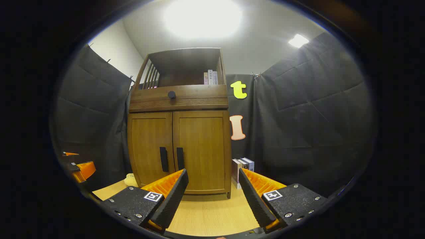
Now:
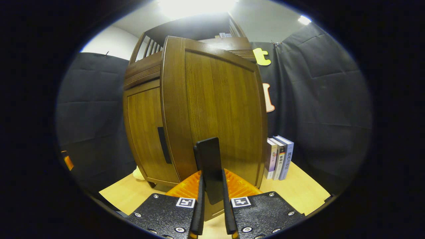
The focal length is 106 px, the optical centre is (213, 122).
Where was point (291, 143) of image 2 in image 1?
[252, 162]
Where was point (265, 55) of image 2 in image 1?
[242, 89]
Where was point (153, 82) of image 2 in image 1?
[157, 114]
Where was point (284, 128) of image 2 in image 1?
[253, 152]
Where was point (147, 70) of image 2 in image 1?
[152, 101]
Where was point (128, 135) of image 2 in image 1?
[130, 150]
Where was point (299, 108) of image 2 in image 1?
[265, 135]
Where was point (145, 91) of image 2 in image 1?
[150, 119]
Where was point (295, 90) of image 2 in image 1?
[263, 121]
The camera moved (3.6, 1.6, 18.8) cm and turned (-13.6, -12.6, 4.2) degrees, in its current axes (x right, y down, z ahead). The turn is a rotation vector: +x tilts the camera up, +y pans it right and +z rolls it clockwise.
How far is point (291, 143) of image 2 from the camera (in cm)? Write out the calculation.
Same point in image 1: (252, 162)
Lens distortion: too large to triangulate
Estimated depth ~ 38.0 cm
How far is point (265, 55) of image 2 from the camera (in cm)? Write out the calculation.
Same point in image 1: (242, 89)
Lens distortion: too large to triangulate
Estimated depth ~ 82.2 cm
